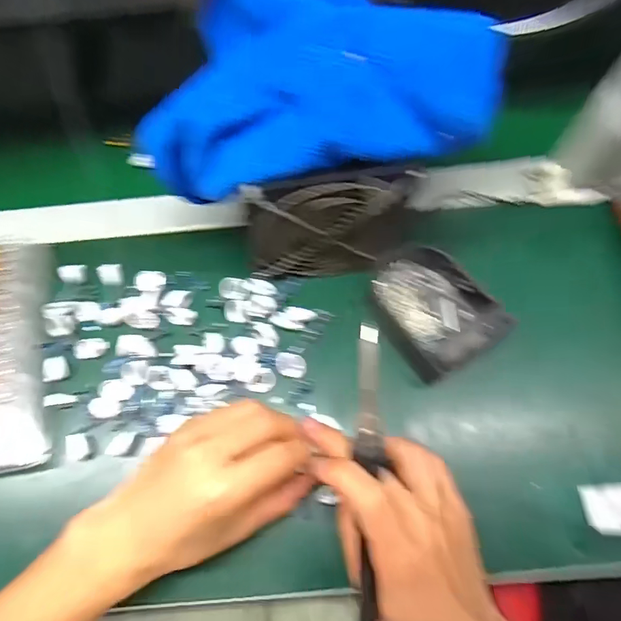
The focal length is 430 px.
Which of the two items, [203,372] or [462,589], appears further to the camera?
[203,372]

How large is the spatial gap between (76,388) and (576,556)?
18.15 inches

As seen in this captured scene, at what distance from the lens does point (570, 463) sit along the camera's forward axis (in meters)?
0.438

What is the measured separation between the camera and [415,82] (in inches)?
9.85

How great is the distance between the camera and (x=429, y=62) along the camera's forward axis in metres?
0.251

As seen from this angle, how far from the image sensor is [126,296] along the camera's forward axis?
1.174 feet

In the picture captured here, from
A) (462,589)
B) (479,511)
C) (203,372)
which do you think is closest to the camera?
(462,589)

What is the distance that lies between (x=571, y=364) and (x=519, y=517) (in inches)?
6.31

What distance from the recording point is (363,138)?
10.28 inches

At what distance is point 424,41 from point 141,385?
297 millimetres

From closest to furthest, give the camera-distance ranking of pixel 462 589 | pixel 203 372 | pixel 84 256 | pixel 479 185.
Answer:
pixel 462 589 < pixel 203 372 < pixel 84 256 < pixel 479 185

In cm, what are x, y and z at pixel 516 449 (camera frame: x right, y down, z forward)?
(20.8, 14.3, 47.2)

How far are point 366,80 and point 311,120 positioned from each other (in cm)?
3.6

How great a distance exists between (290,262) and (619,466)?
1.102 ft

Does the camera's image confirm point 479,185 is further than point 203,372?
Yes

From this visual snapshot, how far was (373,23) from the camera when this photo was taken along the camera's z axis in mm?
241

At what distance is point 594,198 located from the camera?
420 millimetres

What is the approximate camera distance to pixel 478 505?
19.00 inches

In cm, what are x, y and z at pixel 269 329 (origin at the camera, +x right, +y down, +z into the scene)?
(-3.5, 1.5, 34.8)

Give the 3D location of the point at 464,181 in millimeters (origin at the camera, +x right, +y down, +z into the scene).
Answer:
(137, -118, 414)

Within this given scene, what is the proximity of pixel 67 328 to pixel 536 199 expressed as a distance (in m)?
0.428

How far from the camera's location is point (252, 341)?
1.140ft

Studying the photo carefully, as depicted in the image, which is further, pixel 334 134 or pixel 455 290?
pixel 455 290
